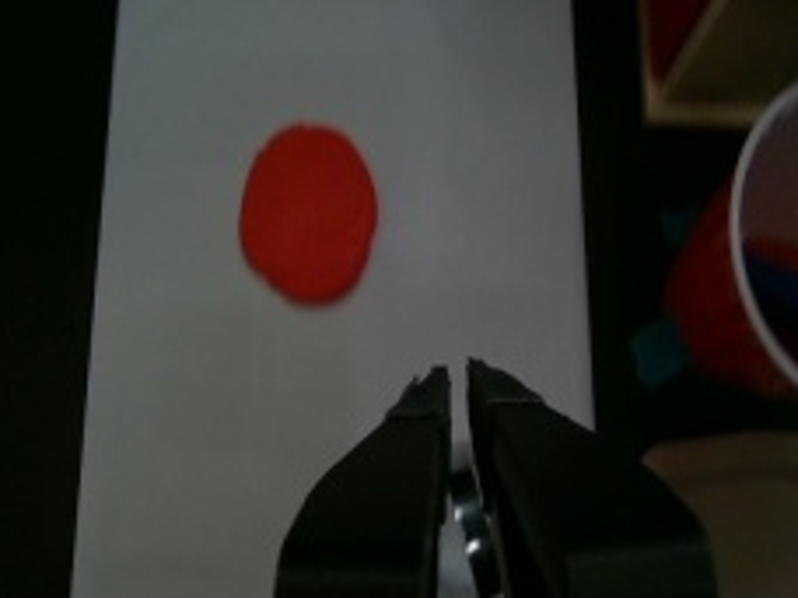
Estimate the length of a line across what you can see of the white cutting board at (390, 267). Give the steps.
Actual size ≈ 26.6 cm
Endpoints: (99, 267), (582, 267)
Size in the image = 582 − 99 = 483 px
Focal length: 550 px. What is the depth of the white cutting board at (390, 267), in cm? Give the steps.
Depth = focal length × actual size / size in the image = 550 × 26.6 / 483 = 30.3 cm
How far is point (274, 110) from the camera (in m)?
0.31
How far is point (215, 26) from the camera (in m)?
0.31
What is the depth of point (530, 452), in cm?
9.5
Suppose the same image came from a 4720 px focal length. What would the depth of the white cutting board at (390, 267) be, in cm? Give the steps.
Depth = focal length × actual size / size in the image = 4720 × 26.6 / 483 = 259.9 cm
